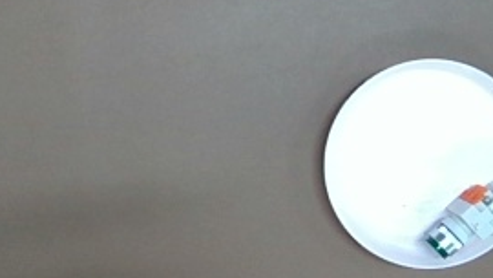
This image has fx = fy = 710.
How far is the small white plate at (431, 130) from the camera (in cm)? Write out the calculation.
Actual span ≈ 18.5 cm
Opposite edges: (430, 59), (430, 267)
Apparent span = 267 − 59 = 208 px
Depth = focal length × actual span ÷ apparent span = 710 × 18.5 ÷ 208 = 63.1 cm
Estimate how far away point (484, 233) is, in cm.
60.7
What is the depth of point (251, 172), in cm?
64.4
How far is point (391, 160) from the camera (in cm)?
63.2
